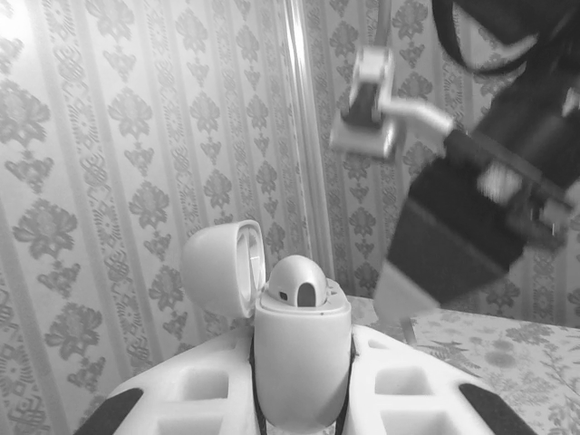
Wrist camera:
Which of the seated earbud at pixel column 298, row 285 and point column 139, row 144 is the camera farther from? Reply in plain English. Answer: I think point column 139, row 144.
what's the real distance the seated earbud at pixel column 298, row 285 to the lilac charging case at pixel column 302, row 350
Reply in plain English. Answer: Estimated: 1.2 centimeters.
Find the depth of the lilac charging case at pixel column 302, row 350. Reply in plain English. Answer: It's about 6.5 centimeters away.
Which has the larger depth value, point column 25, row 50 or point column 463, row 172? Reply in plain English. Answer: It's point column 25, row 50.
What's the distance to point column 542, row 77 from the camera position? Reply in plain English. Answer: Estimated at 16.9 centimeters.
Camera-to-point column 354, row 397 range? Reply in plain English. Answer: About 6.3 centimeters.
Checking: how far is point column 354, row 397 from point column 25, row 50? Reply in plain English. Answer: roughly 52.5 centimeters
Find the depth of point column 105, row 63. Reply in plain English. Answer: I'd say 48.1 centimeters.
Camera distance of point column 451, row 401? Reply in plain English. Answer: Approximately 6.1 centimeters.
